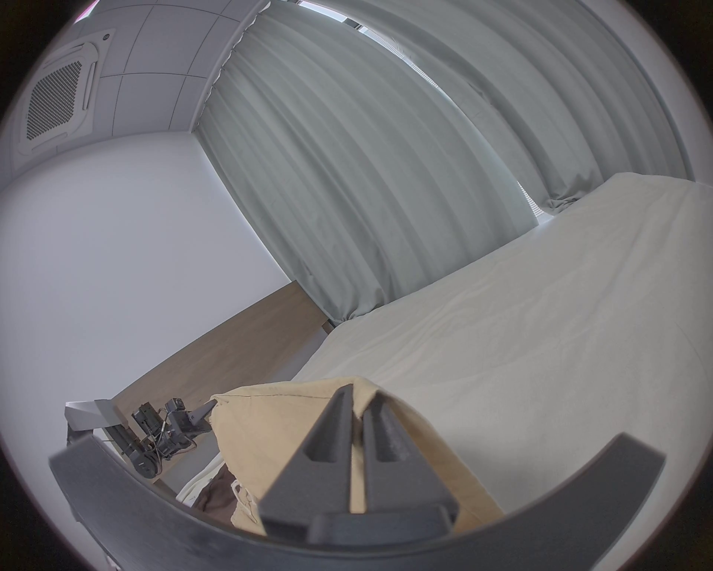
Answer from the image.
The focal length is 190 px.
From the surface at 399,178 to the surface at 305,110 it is 72.8 cm.
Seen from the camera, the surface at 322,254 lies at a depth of 127.9 cm.
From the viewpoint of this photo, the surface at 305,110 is 87.3 cm away.
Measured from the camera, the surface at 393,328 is 79.7 cm away.
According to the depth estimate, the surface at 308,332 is 128.4 cm from the camera.
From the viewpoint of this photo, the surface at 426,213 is 88.2 cm away.
